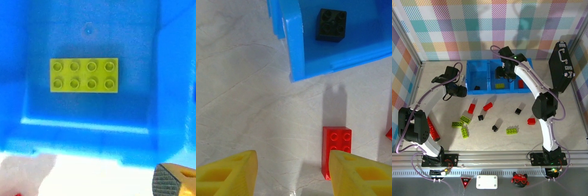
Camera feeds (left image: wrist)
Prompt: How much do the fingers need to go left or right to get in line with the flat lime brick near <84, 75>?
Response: right 1.2 cm

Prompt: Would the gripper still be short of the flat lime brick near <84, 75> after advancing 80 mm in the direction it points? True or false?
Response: true

